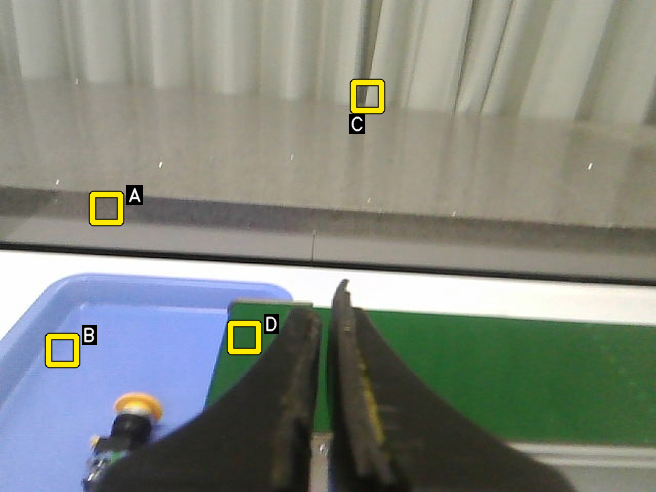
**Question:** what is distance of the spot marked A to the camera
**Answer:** 62.9 cm

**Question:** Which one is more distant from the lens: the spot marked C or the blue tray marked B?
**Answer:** The spot marked C

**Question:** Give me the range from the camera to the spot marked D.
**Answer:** 43.6 cm

